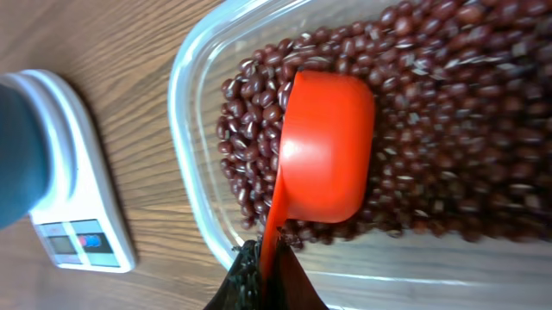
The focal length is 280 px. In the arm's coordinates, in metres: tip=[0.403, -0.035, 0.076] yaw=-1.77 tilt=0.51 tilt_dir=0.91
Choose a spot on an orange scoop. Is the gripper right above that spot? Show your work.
Orange scoop: pixel (329, 121)
Where the gripper would land: (308, 217)
Gap right in the image: about 0.012 m
Gap up in the image: about 0.044 m
Image right, in the arm's axes = (cos(yaw), sin(yaw)) = (cos(-1.77), sin(-1.77)) = (-0.198, -0.980)
Image up, in the arm's axes = (-sin(yaw), cos(yaw)) = (0.980, -0.198)
Move = gap right * image right + gap up * image up = 0.012 * (-0.198, -0.980) + 0.044 * (0.980, -0.198) = (0.041, -0.020) m
Goal = tip + move = (0.403, -0.035) + (0.041, -0.020) = (0.444, -0.055) m
Length of the move = sqrt(0.041^2 + (-0.020)^2) = 0.046 m
Lined up (within 0.02 m)? 0.046 >= 0.02, so no
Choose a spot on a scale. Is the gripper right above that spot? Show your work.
Scale: pixel (75, 214)
Where the gripper would land: (308, 217)
Gap right in the image: about -0.263 m
Gap up in the image: about -0.067 m
Image right, in the arm's axes = (cos(yaw), sin(yaw)) = (cos(-1.77), sin(-1.77)) = (-0.198, -0.980)
Image up, in the arm's axes = (-sin(yaw), cos(yaw)) = (0.980, -0.198)
Move = gap right * image right + gap up * image up = -0.263 * (-0.198, -0.980) + (-0.067) * (0.980, -0.198) = (-0.014, 0.271) m
Goal = tip + move = (0.403, -0.035) + (-0.014, 0.271) = (0.389, 0.236) m
Length of the move = sqrt((-0.014)^2 + 0.271^2) = 0.271 m
Lined up (within 0.02 m)? 0.271 >= 0.02, so no
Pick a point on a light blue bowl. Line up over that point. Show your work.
Light blue bowl: pixel (23, 160)
Where the gripper would land: (308, 217)
Gap right in the image: about -0.245 m
Gap up in the image: about 0.001 m
Image right, in the arm's axes = (cos(yaw), sin(yaw)) = (cos(-1.77), sin(-1.77)) = (-0.198, -0.980)
Image up, in the arm's axes = (-sin(yaw), cos(yaw)) = (0.980, -0.198)
Move = gap right * image right + gap up * image up = -0.245 * (-0.198, -0.980) + 0.001 * (0.980, -0.198) = (0.049, 0.240) m
Goal = tip + move = (0.403, -0.035) + (0.049, 0.240) = (0.452, 0.205) m
Length of the move = sqrt(0.049^2 + 0.240^2) = 0.245 m
Lined up to begin with (within 0.02 m)? 0.245 >= 0.02, so no
